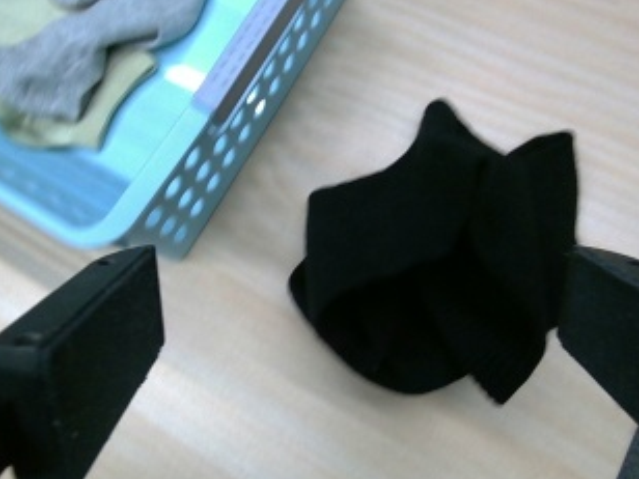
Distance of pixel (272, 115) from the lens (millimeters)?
about 248 mm
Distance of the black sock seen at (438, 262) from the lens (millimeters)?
about 212 mm
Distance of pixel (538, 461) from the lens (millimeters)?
about 201 mm
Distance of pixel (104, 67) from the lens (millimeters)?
about 259 mm
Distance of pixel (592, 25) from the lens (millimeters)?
about 247 mm
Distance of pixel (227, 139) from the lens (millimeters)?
about 213 mm
